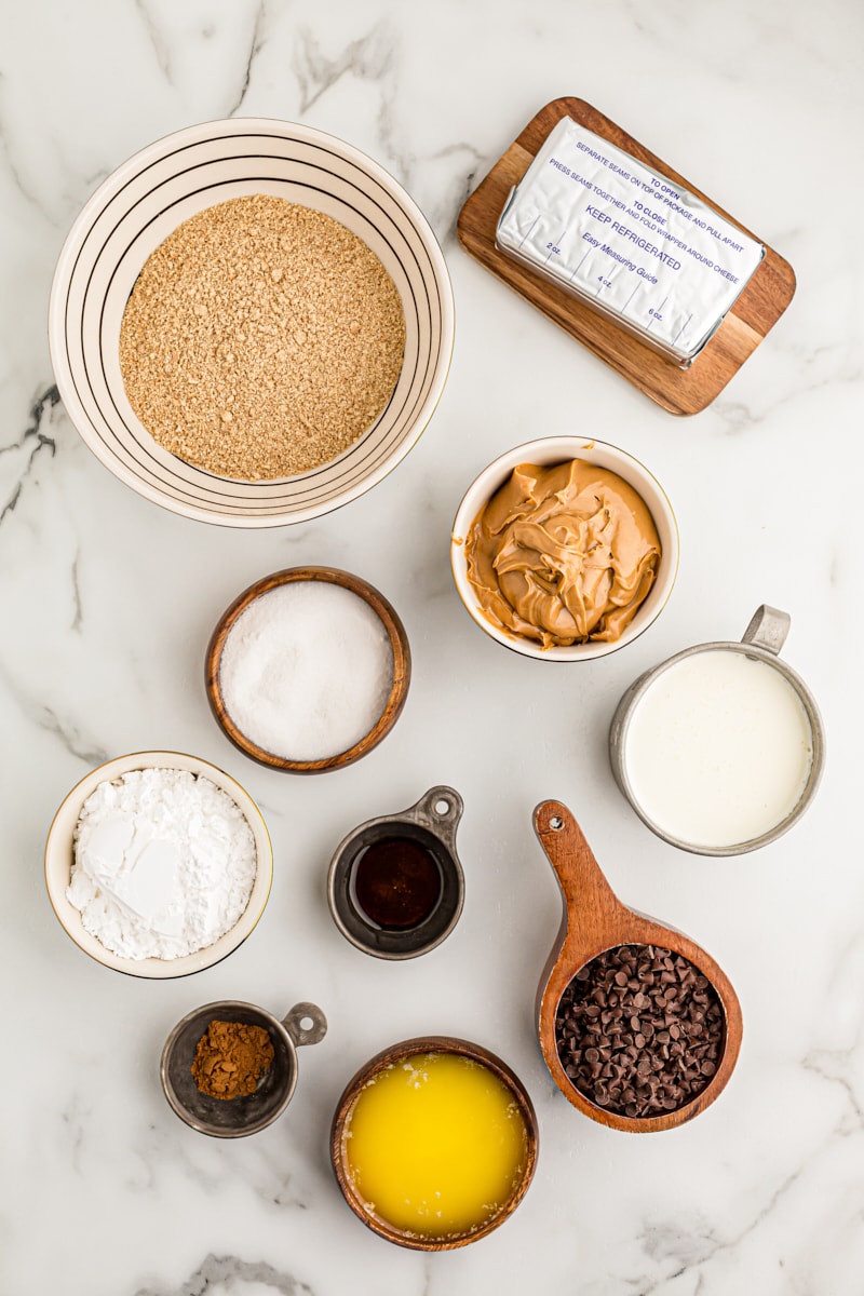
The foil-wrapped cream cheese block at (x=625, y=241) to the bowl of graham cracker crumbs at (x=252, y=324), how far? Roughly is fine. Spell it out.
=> twenty centimetres
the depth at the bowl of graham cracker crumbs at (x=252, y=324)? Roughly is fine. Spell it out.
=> sixty-one centimetres
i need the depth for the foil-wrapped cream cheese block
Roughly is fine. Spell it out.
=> sixty-three centimetres
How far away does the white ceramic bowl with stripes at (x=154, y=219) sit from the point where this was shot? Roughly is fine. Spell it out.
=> sixty centimetres
